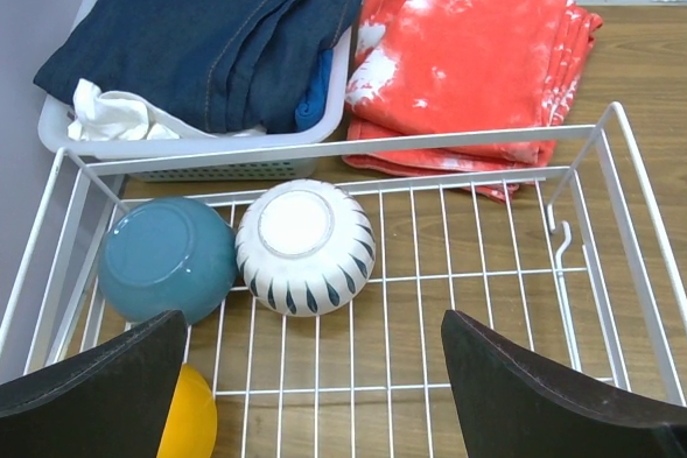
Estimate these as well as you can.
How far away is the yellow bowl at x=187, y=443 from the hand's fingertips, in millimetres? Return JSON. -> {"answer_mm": 201}
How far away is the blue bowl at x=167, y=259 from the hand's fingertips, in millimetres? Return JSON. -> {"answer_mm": 226}
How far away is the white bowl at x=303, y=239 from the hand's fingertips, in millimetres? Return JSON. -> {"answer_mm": 180}
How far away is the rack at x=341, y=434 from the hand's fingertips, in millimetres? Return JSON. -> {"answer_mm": 244}
